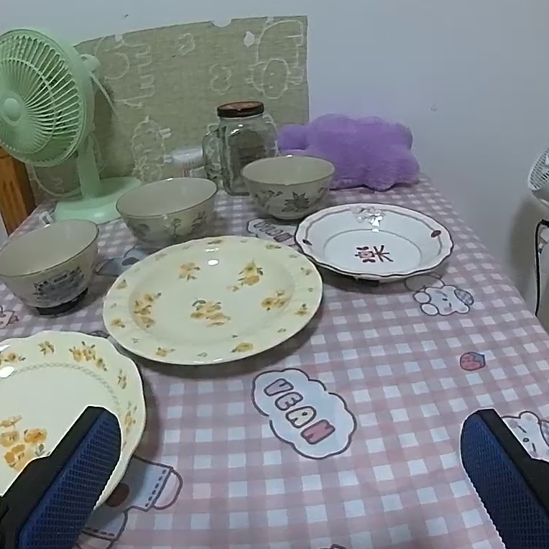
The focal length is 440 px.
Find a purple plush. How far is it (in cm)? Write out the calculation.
Position in the image: (366, 149)
Endpoints: (278, 148), (413, 155)
Span in the image = √((413 − 278)² + (155 − 148)²) = 135 px
Actual span ≈ 22.0 cm
Distance = focal length × actual span / span in the image = 440 × 22.0 / 135 = 71.7 cm
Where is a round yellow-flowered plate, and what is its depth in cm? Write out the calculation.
Position in the image: (203, 301)
Endpoints: (103, 310), (321, 291)
Span in the image = √((321 − 103)² + (310 − 291)²) = 219 px
Actual span ≈ 20.3 cm
Distance = focal length × actual span / span in the image = 440 × 20.3 / 219 = 40.8 cm
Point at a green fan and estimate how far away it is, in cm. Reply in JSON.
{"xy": [35, 84], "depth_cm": 46.2}
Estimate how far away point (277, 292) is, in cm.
43.3
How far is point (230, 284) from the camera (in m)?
0.459
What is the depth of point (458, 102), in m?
0.709
